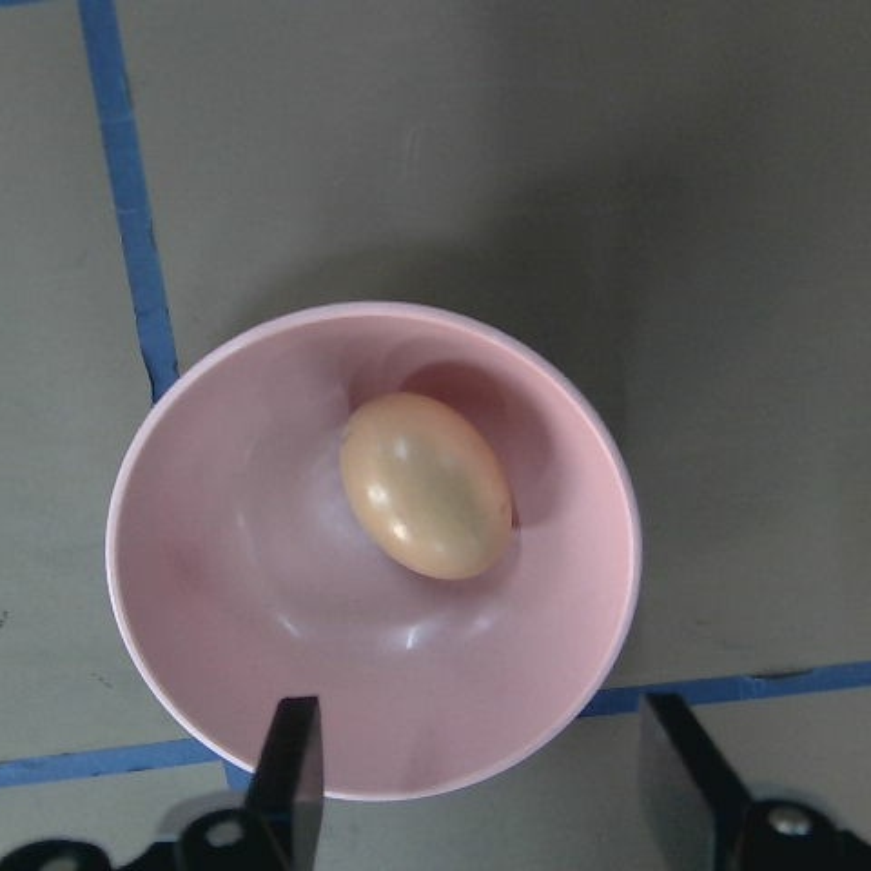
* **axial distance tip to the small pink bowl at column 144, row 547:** 6.3 cm
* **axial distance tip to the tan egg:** 7.2 cm
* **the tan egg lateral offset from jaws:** Left: 0.9 cm
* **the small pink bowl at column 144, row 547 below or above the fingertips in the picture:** Above
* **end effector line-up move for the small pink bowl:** Left: 8.3 cm / up: 2.2 cm
